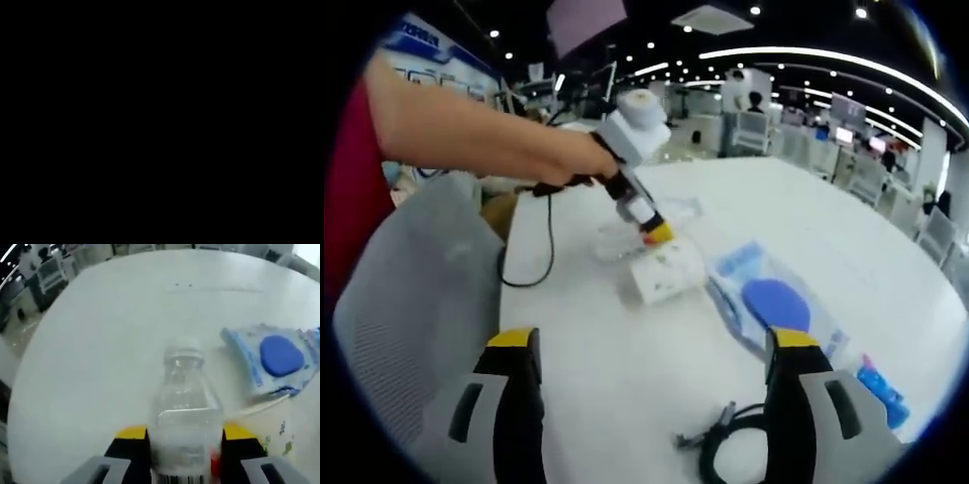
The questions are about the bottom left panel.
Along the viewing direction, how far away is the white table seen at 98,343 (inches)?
9.4 in.
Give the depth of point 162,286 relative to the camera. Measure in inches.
13.1 in.
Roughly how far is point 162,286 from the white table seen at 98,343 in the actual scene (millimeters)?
222 mm.
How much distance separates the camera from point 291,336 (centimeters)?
19.0 cm.
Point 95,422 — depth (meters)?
0.161 m.
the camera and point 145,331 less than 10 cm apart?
No.
